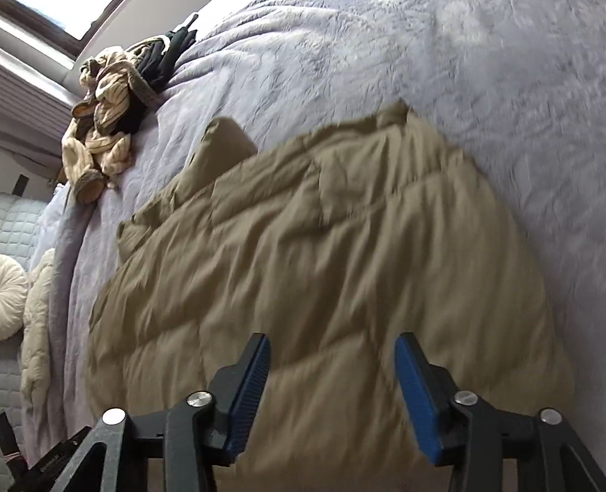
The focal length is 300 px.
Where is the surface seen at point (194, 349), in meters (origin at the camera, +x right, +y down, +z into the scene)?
(-0.079, 0.072, 0.198)

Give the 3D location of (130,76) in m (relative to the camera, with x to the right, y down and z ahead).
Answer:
(-0.439, -0.427, 0.579)

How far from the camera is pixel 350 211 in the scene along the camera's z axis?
0.558ft

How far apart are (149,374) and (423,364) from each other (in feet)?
0.78

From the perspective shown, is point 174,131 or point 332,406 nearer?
point 332,406

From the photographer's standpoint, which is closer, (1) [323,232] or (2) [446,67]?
(1) [323,232]

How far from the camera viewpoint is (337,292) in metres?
0.15

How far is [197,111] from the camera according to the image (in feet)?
1.58

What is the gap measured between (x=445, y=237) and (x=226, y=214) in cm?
15.4

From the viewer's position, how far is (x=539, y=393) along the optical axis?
9.5cm

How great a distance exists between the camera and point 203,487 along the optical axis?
0.04 metres

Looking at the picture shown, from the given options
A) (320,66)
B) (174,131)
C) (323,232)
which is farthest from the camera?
(174,131)

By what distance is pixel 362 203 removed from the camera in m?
0.17

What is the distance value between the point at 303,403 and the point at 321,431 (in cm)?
1.8

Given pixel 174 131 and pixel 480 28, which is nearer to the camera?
pixel 480 28

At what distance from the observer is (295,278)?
0.17m

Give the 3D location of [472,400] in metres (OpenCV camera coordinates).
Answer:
(0.046, 0.042, 0.066)

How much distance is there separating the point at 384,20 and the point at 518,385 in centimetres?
41.1

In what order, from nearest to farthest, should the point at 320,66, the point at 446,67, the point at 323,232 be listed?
1. the point at 323,232
2. the point at 446,67
3. the point at 320,66

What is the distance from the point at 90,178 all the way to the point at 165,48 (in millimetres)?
425

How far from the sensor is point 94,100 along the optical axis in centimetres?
67.9

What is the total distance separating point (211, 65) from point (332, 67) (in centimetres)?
33.7

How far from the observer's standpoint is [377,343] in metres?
0.14
